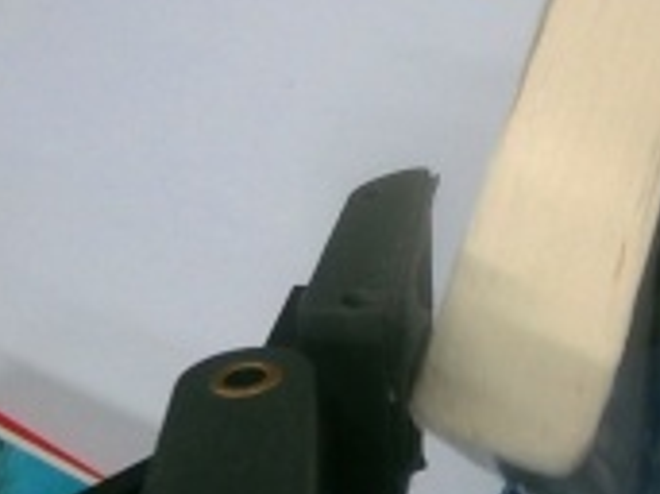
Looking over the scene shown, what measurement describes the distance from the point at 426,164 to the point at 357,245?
324 millimetres

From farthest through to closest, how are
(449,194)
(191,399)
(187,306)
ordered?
(187,306)
(449,194)
(191,399)

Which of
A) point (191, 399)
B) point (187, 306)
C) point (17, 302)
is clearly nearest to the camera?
point (191, 399)

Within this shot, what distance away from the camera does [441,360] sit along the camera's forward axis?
8.8 centimetres

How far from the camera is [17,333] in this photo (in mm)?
461

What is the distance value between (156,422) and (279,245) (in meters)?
0.097

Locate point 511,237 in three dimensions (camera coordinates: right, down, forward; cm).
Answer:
(1.9, -0.1, 8.8)

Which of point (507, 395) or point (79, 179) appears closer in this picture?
point (507, 395)

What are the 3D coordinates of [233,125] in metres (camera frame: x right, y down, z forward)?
(-0.050, -0.066, 0.463)

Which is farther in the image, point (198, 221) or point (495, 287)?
point (198, 221)

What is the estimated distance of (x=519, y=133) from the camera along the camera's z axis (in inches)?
3.51

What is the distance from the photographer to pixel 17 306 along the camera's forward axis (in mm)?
469

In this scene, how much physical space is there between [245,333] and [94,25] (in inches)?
9.60

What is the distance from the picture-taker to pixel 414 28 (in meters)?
0.442

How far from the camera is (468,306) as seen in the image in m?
0.088

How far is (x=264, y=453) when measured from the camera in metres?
0.063

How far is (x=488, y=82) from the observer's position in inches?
16.14

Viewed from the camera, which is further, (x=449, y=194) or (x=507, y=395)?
(x=449, y=194)

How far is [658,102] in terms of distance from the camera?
8.4 cm

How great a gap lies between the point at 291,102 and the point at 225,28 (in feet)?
0.247

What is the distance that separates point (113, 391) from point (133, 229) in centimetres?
8.5

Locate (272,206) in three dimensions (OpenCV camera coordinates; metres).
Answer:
(-0.027, -0.021, 0.431)

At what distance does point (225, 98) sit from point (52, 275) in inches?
5.03
